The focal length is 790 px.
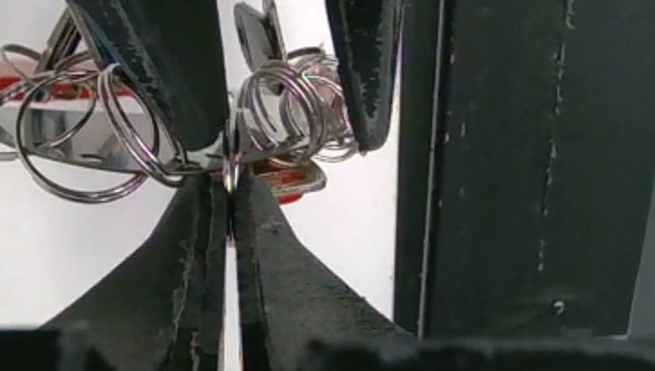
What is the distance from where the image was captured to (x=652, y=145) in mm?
469

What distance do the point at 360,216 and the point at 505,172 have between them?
0.085m

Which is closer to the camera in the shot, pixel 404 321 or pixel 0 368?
pixel 0 368

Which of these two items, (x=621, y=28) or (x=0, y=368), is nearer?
(x=0, y=368)

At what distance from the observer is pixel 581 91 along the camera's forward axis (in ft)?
1.463

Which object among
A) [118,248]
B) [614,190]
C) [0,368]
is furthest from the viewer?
[614,190]

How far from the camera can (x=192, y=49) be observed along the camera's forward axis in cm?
12.5

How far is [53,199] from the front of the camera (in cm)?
41.2

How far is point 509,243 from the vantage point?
47.8 cm

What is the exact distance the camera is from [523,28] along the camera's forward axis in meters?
0.425

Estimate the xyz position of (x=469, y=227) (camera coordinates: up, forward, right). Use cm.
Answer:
(-2.3, 46.9, 8.0)

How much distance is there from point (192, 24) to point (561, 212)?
1.263 ft

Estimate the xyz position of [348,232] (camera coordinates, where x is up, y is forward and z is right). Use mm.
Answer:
(-26, 454, 10)

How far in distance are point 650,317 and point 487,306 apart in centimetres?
10.9

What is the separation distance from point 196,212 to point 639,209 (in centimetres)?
41.7

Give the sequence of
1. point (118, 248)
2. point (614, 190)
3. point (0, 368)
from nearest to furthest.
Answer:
1. point (0, 368)
2. point (118, 248)
3. point (614, 190)

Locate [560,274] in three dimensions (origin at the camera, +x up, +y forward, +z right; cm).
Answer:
(-5.1, 49.2, 13.6)

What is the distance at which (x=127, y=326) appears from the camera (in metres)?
0.079

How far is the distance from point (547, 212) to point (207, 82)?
0.373 meters

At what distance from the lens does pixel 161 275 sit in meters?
0.094

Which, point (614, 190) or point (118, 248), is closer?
point (118, 248)

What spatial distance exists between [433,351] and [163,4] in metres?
0.091

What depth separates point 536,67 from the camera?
436 mm
